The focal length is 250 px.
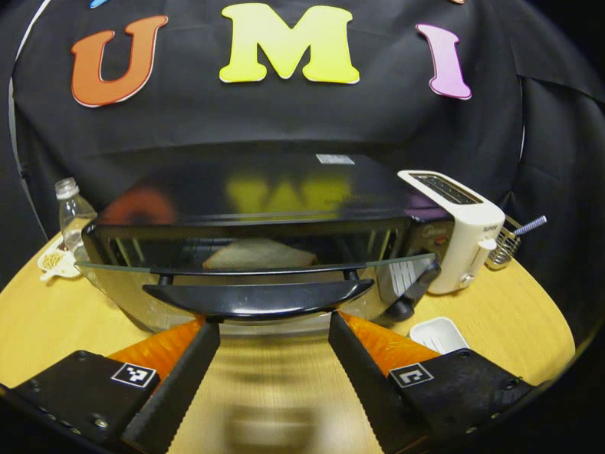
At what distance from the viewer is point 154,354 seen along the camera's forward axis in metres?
0.084

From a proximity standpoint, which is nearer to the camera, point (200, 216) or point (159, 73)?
point (200, 216)

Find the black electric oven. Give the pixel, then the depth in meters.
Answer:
(251,197), 0.191 meters

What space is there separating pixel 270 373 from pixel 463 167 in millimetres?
775

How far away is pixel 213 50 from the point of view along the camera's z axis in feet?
1.262

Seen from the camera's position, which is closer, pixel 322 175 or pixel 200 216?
pixel 200 216

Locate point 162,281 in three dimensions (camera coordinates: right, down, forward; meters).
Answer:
(-0.079, 0.037, 0.121)

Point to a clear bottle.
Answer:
[70, 212]

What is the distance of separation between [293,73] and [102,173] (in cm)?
55.5

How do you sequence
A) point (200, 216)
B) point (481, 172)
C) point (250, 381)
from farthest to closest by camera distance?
point (481, 172), point (250, 381), point (200, 216)

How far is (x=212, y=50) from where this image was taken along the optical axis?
0.384 m

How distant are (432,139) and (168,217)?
678 mm

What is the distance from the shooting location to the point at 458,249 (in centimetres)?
27.2

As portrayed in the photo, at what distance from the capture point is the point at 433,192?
0.291 metres

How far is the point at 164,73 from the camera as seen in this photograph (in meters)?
0.384

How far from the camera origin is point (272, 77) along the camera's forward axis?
0.444 m

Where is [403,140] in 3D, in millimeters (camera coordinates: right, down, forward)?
(269, -248, 562)

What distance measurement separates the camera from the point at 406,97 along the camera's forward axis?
50.7 centimetres

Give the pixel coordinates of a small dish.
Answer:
(51, 261)

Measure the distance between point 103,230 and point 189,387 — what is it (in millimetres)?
145
